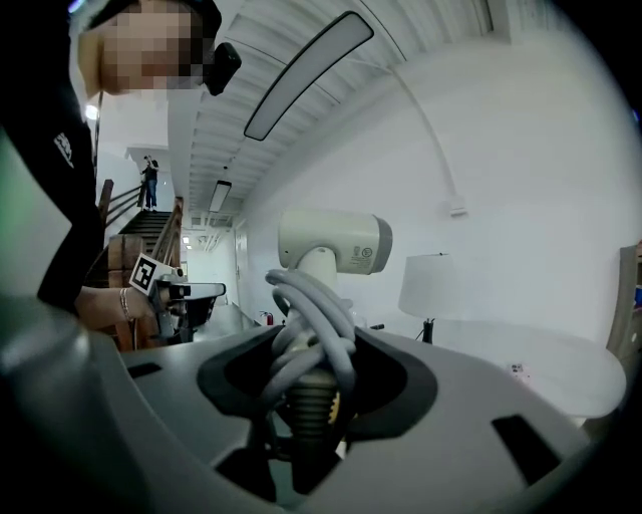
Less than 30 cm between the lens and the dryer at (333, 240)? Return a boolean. true
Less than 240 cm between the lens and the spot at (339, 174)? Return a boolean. true
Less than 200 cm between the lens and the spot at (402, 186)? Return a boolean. true
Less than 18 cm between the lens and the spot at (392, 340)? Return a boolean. true
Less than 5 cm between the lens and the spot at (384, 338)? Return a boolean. false
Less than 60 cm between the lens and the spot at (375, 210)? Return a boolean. false
